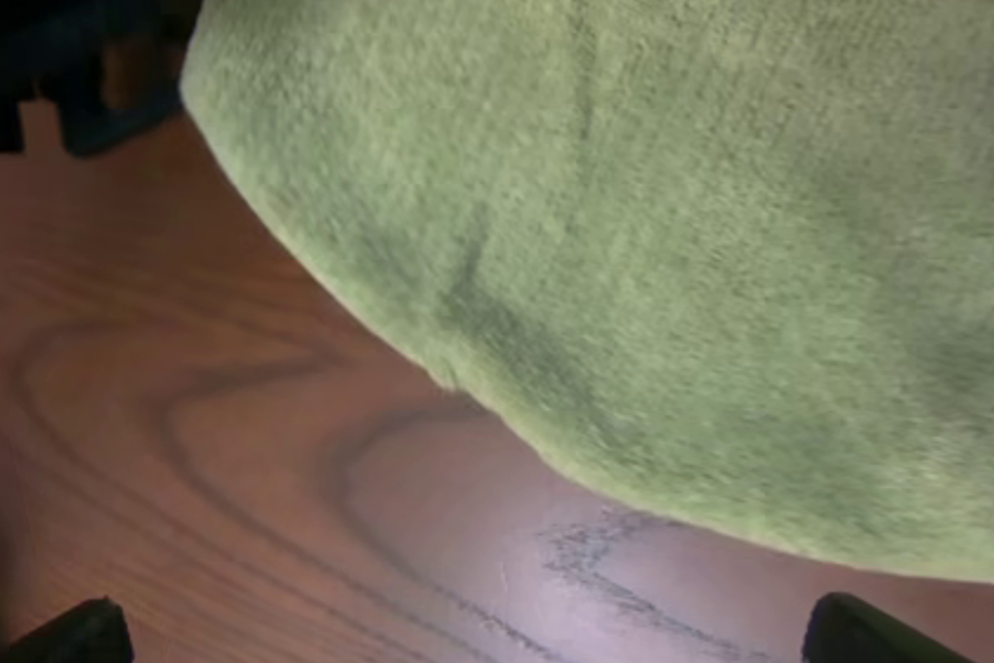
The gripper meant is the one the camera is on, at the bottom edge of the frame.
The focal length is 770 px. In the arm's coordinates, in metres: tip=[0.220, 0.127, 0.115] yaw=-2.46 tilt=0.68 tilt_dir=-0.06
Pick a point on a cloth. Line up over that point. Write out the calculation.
Cloth: at (770, 208)
Spot straight below the gripper: (696, 520)
Offset right in the picture ≈ 0.017 m
Offset up in the picture ≈ 0.079 m
Picture right, in the arm's axes = (cos(yaw), sin(yaw)) = (cos(-2.46), sin(-2.46)) = (-0.777, -0.630)
Picture up, in the arm's axes = (-sin(yaw), cos(yaw)) = (0.630, -0.777)
Move = offset right * picture right + offset up * picture up = 0.017 * (-0.777, -0.630) + 0.079 * (0.630, -0.777) = (0.037, -0.072) m
Target = tip + move = (0.220, 0.127) + (0.037, -0.072) = (0.257, 0.055) m
Distance to move = sqrt(0.037^2 + (-0.072)^2) = 0.081 m
Already lined up (within 0.02 m)? 0.081 >= 0.02, so no
